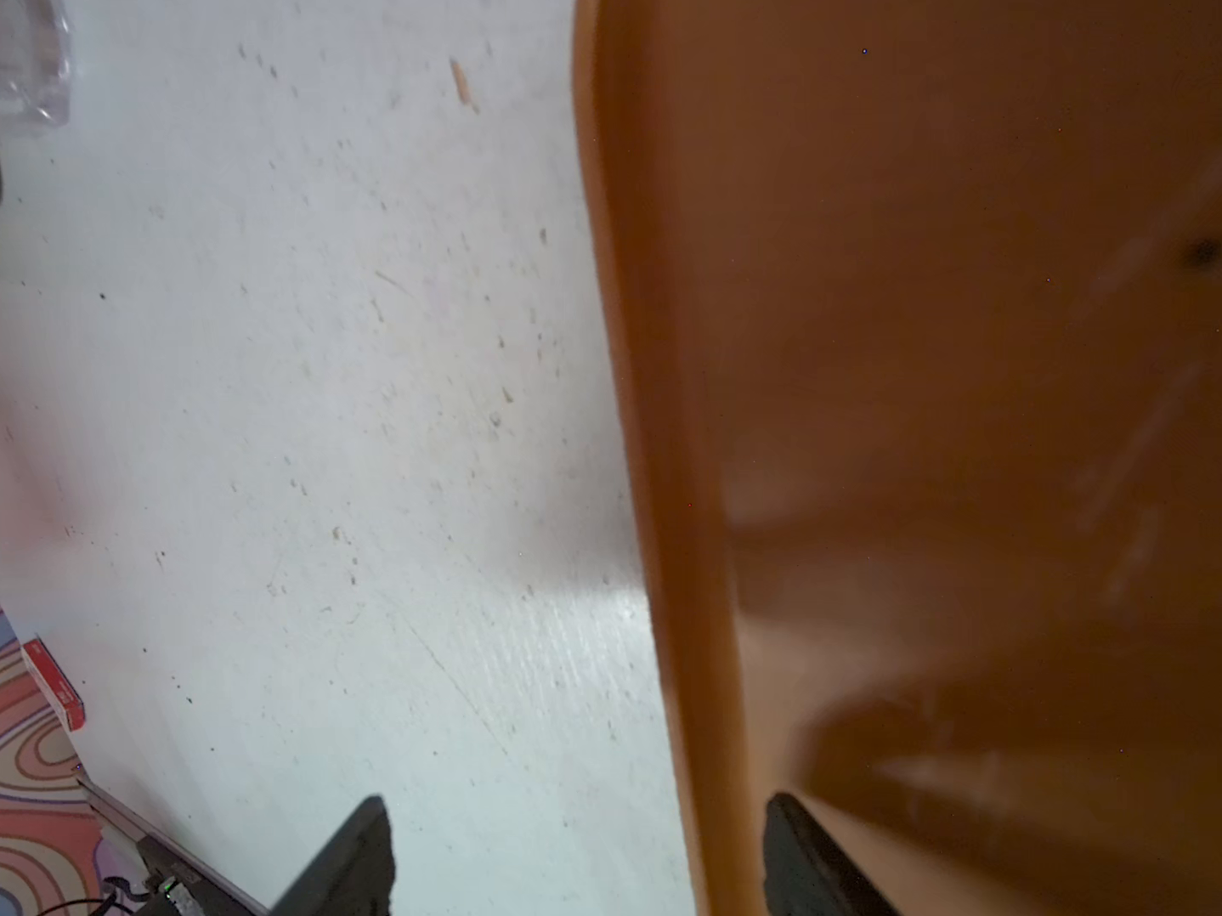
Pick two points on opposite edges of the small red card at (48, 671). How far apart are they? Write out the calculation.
Real size ≈ 7.9 cm
Opposite edges: (29, 640), (82, 726)
Size in pixels = √((82 − 29)² + (726 − 640)²) = 101 px
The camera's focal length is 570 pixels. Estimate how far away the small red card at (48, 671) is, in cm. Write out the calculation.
Distance from the camera = focal length × real size ÷ size in pixels = 570 × 7.9 ÷ 101 = 44.6 cm
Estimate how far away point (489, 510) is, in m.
0.122
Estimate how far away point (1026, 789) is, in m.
0.081
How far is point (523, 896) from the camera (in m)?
0.169
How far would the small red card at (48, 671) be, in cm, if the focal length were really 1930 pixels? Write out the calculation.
Distance from the camera = focal length × real size ÷ size in pixels = 1930 × 7.9 ÷ 101 = 151.0 cm
